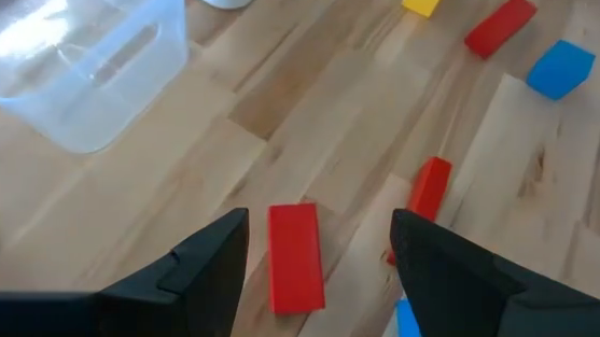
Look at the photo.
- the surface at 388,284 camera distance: 227 mm
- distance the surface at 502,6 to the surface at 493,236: 210 mm
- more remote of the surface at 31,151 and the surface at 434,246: The surface at 31,151
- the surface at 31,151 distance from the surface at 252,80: 167 mm
